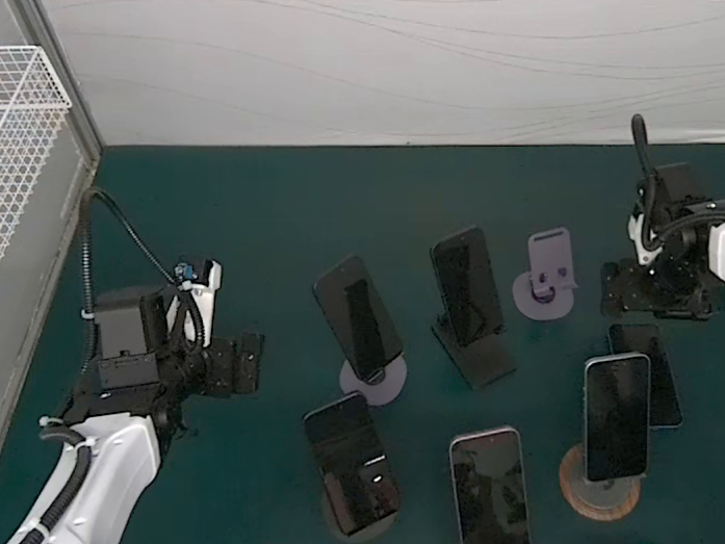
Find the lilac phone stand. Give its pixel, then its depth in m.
(546, 291), 1.007 m
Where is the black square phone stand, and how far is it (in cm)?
(482, 354), 99.3 cm
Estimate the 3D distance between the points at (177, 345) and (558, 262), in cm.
48.6
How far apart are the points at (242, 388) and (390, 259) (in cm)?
22.2
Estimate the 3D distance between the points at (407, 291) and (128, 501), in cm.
42.4
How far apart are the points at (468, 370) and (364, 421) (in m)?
0.219
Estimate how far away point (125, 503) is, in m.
0.553
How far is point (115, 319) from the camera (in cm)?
67.5
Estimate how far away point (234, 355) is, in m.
0.796
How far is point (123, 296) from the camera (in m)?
0.693
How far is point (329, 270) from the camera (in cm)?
87.2
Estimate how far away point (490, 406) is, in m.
0.972
